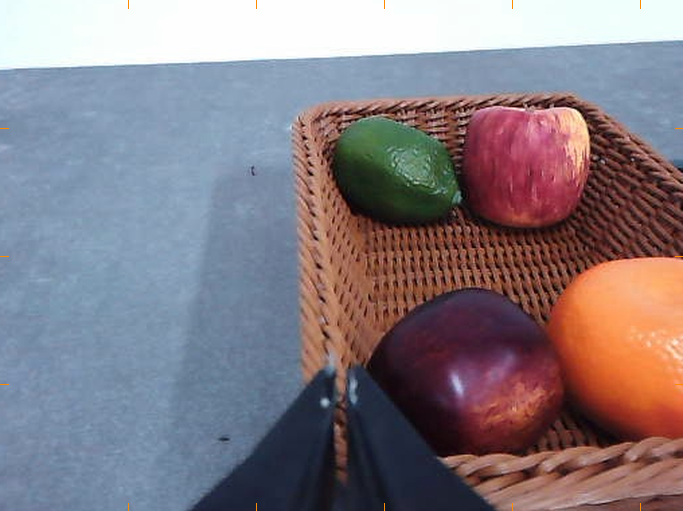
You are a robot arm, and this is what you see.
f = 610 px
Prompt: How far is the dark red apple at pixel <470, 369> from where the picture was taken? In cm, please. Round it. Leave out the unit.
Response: 20

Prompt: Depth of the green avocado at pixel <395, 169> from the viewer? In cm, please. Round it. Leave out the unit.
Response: 35

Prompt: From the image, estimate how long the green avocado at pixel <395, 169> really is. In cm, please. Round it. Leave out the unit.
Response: 8

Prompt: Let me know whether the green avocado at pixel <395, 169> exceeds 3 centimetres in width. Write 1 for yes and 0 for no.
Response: 1

